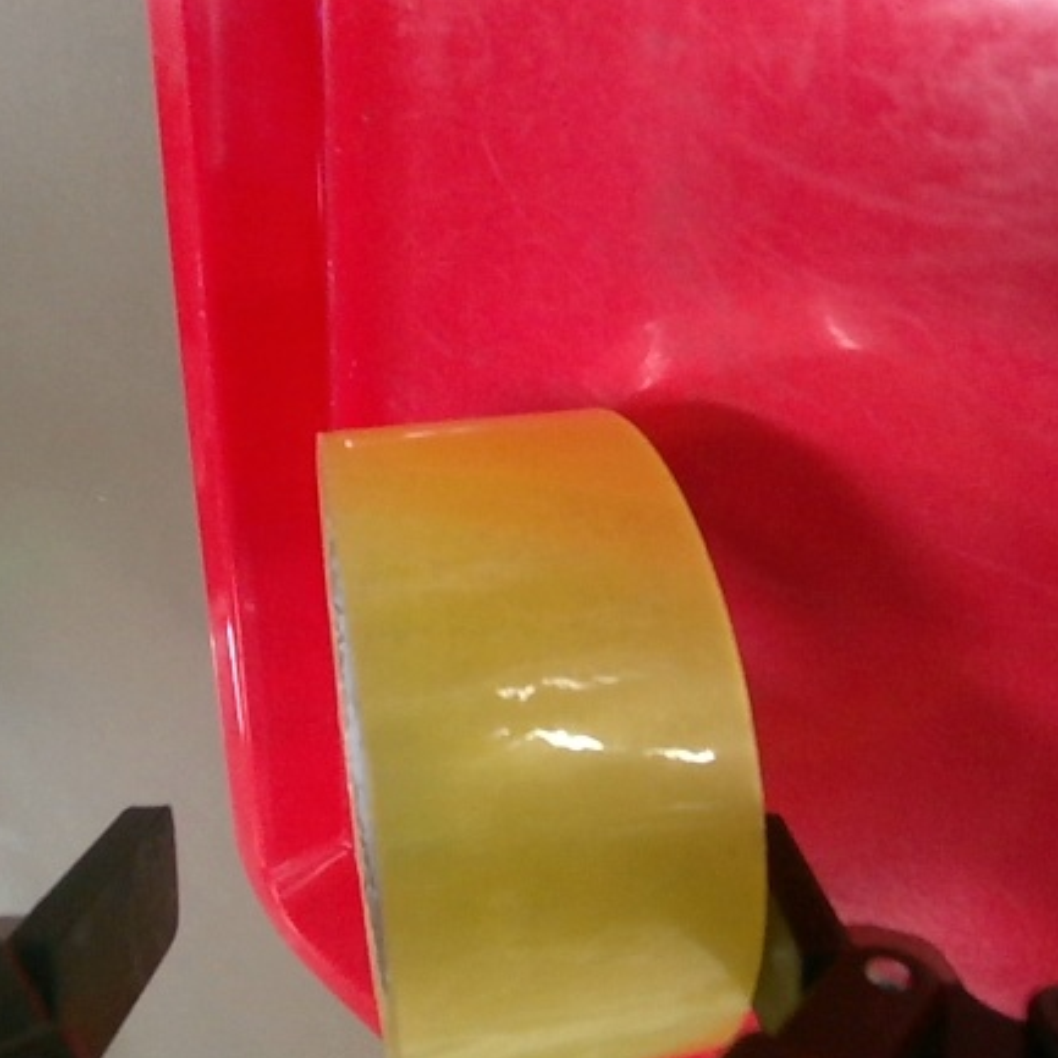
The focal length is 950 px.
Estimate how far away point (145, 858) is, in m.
0.14
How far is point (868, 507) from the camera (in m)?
0.16
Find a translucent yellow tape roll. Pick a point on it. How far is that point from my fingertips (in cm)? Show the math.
Where the fingertips would meet: at (464, 834), depth ≈ 16.4 cm
Translucent yellow tape roll: at (560, 809), depth ≈ 11.4 cm
Ahead = object depth - fingertip depth = 11.4 - 16.4 = -5.0 cm
Right of the fingertips ≈ 1.5 cm
Down from the fingertips ≈ -2.1 cm
Distance = sqrt(ahead^2 + right^2 + down^2) = sqrt((-5.0)^2 + 1.5^2 + (-2.1)^2) = 5.6 cm
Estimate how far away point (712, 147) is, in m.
0.16
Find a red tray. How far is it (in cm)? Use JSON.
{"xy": [902, 204], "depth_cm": 14.3}
